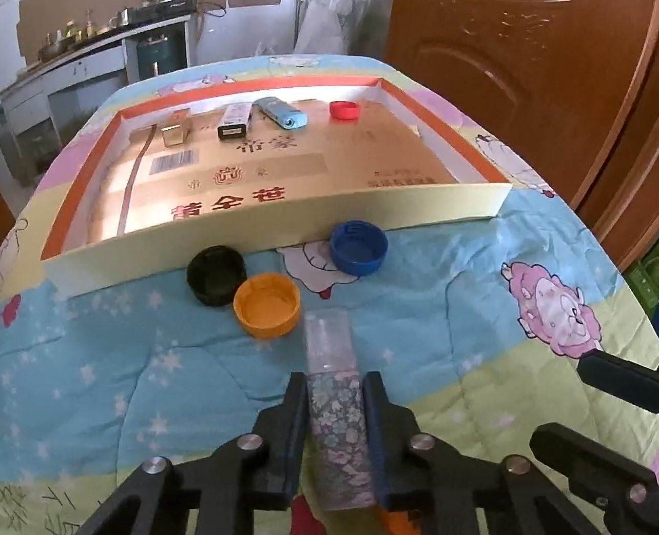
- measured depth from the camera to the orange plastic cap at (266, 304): 14.3 centimeters
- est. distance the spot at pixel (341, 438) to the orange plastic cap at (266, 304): 7.0 centimeters
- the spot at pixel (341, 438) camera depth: 9.7 centimeters
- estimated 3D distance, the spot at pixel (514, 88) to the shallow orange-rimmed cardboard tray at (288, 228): 65.2 centimeters
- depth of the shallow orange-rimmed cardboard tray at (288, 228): 16.5 centimeters
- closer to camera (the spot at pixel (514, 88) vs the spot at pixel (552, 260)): The spot at pixel (552, 260)
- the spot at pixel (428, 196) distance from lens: 17.7 centimeters
